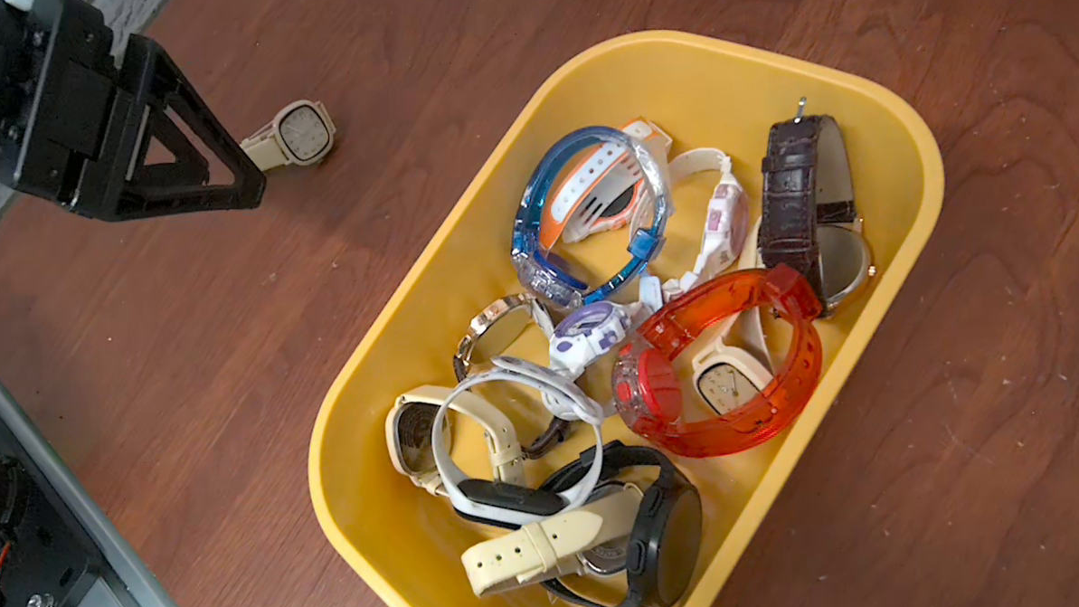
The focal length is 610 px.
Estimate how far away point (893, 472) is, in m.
0.236
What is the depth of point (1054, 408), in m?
0.228
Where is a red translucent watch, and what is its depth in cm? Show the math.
Position in the image: (643, 381)
Endpoints: (627, 423), (821, 311)
Span in the image = √((821 - 627)² + (423 - 311)²) = 224 px
Real span ≈ 8.1 cm
Distance = focal length × real span / span in the image = 610 × 8.1 / 224 = 22.1 cm
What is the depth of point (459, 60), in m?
0.390
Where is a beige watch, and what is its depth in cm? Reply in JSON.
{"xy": [293, 139], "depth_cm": 39.1}
